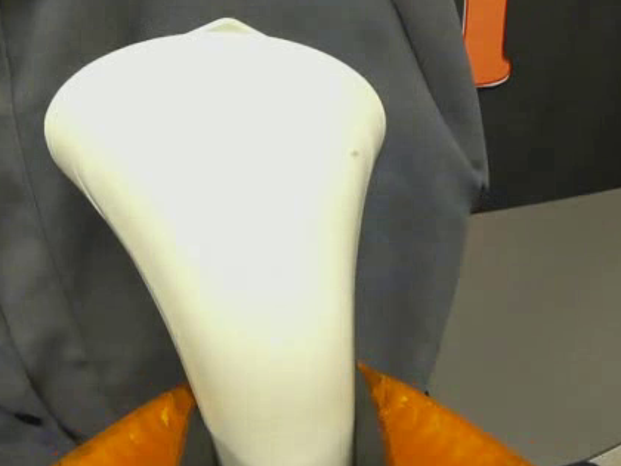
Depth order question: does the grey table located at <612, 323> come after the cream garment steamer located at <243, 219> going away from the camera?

yes

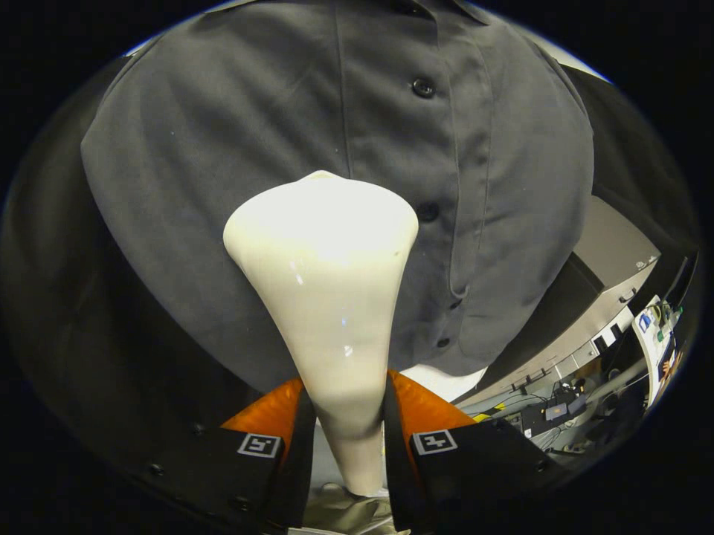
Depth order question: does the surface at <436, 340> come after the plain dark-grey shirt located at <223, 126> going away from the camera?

yes

